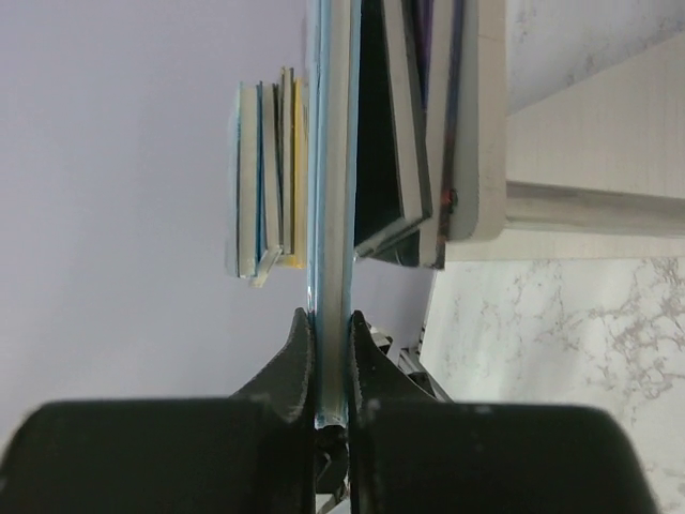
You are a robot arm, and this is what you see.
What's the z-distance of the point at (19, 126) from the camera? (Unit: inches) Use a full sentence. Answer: Relative to the camera, the point at (19, 126) sits at a depth of 24.8 in.
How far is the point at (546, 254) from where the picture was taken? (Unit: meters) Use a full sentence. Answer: The point at (546, 254) lies at roughly 0.504 m from the camera.
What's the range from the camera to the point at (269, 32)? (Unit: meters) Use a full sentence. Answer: Along the camera's viewing axis, the point at (269, 32) is 0.694 m out.
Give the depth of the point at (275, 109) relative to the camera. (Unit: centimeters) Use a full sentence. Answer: The point at (275, 109) appears at a camera distance of 48.5 cm.
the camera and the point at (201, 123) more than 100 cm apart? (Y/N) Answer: N
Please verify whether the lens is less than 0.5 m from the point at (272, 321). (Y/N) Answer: N
